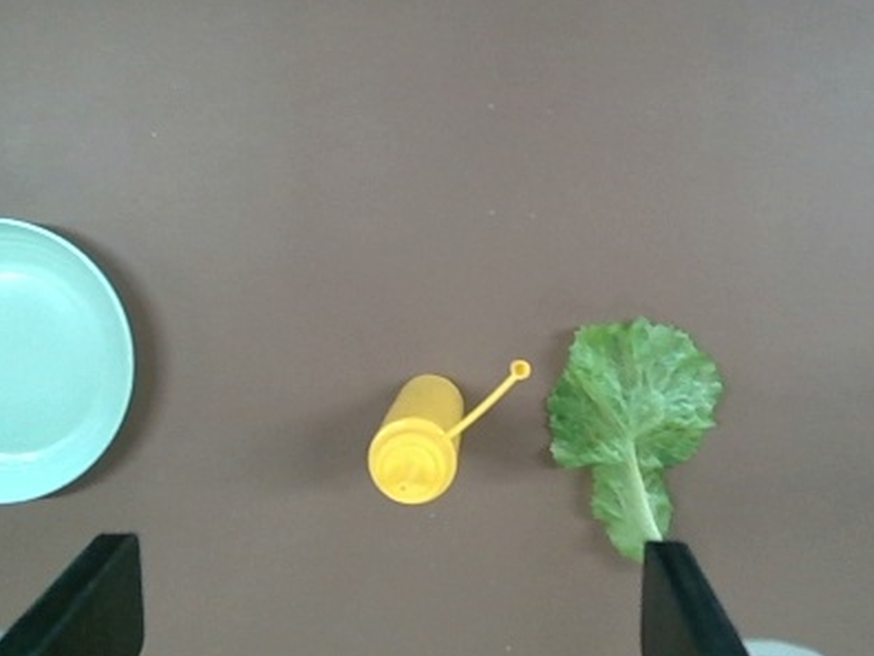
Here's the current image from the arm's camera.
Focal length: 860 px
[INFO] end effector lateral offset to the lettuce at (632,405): 13 centimeters to the right
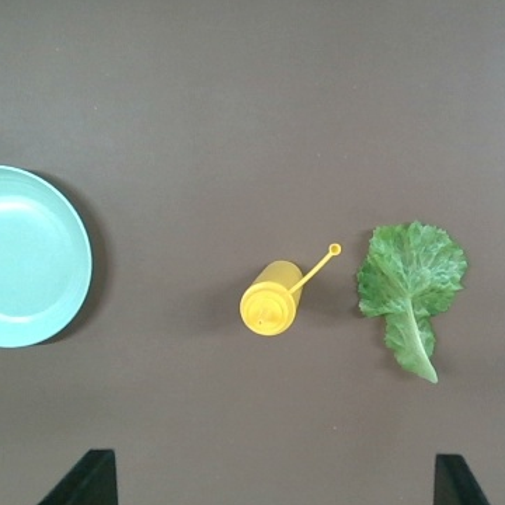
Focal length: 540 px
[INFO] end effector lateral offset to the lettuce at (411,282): 12 centimeters to the right
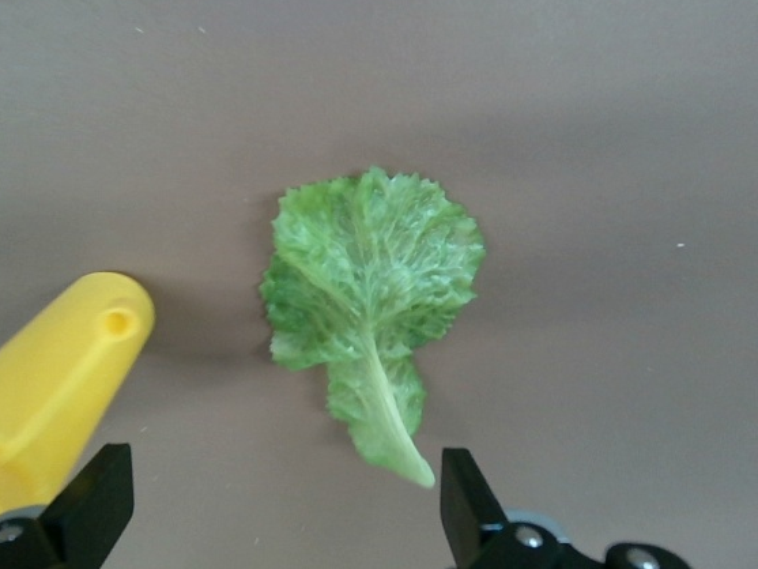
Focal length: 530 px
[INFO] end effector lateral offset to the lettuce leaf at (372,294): 4 centimeters to the right
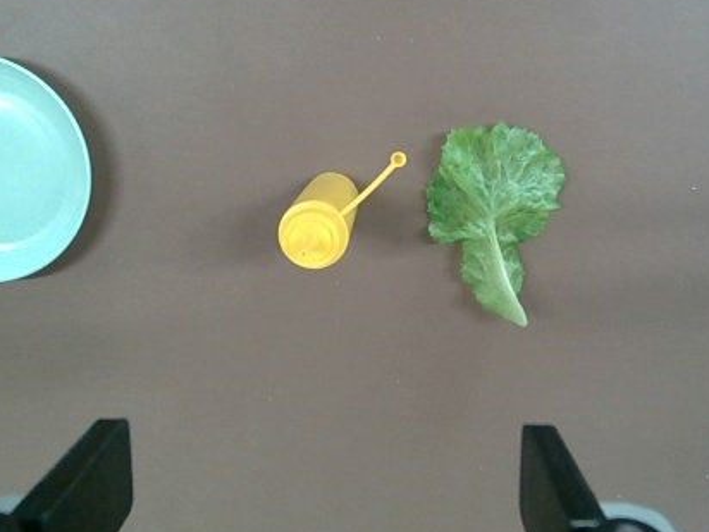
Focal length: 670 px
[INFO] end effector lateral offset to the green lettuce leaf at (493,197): 11 centimeters to the right
